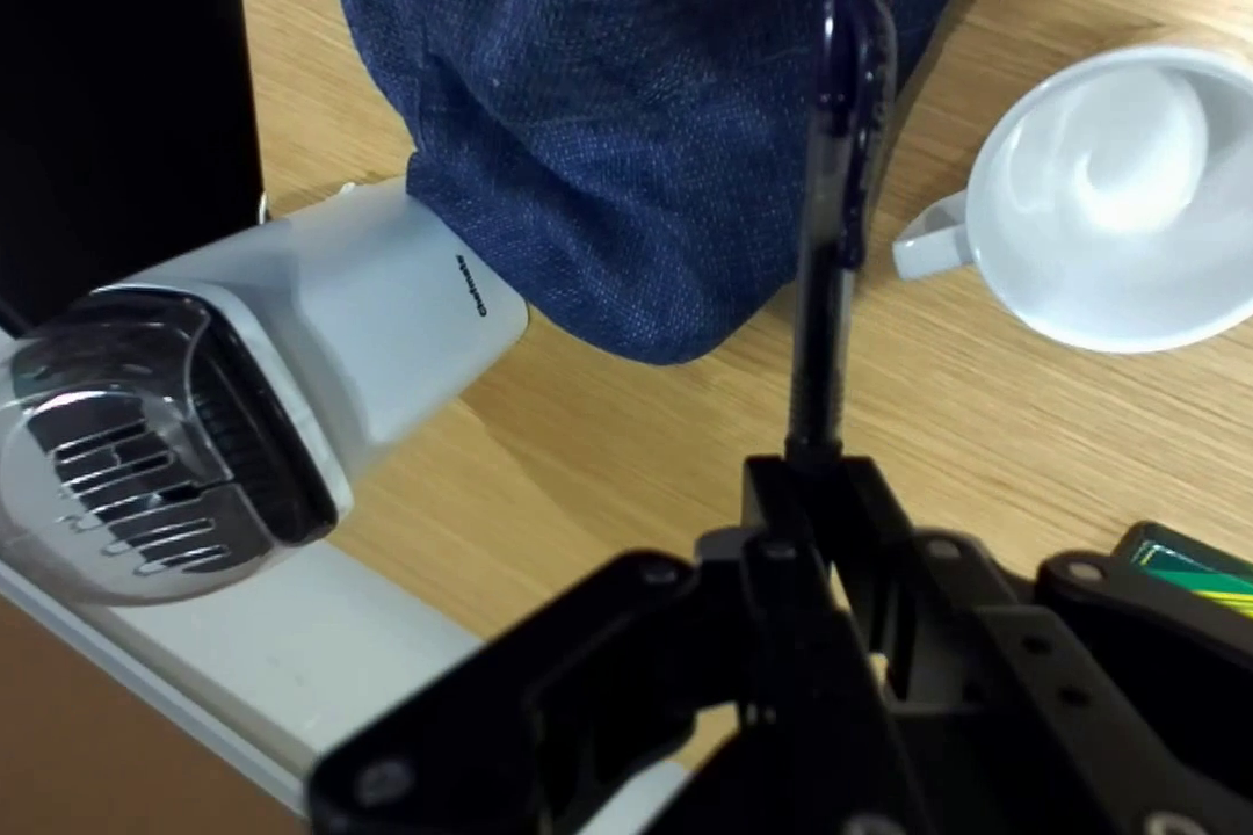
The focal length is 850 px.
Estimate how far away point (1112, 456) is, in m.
0.398
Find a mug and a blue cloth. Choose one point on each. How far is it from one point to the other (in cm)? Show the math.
Mug: at (1138, 208), depth ~ 31.3 cm
Blue cloth: at (610, 174), depth ~ 38.5 cm
Gap across the image ~ 20.0 cm
Depth gap = 38.5 - 31.3 = 7.2 cm
Distance = sqrt(gap across the image**2 + depth gap**2) = sqrt(20.0**2 + 7.2**2) = 21.3 cm
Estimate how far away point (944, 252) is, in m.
0.294
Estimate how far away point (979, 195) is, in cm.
27.5
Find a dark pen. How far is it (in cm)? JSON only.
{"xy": [831, 231], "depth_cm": 14.7}
